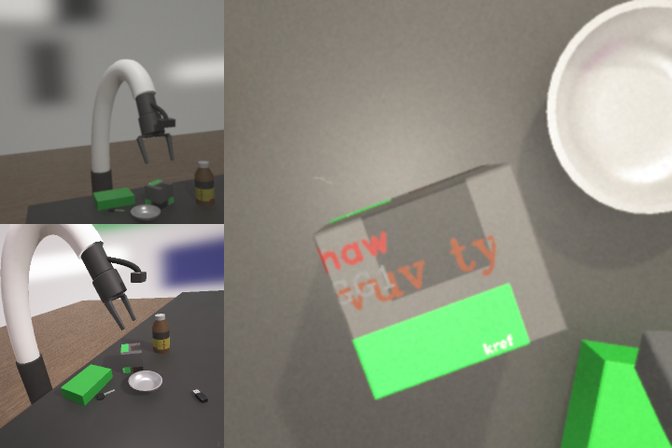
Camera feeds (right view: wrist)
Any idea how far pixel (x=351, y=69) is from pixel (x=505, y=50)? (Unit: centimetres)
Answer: About 6.3cm, straight-line.
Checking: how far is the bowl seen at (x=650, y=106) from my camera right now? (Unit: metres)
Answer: That's 0.236m.
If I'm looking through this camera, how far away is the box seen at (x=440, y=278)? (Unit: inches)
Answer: I'd estimate 6.9in.
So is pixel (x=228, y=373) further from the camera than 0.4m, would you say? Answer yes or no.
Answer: no
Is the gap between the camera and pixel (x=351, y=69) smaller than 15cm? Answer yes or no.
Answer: no
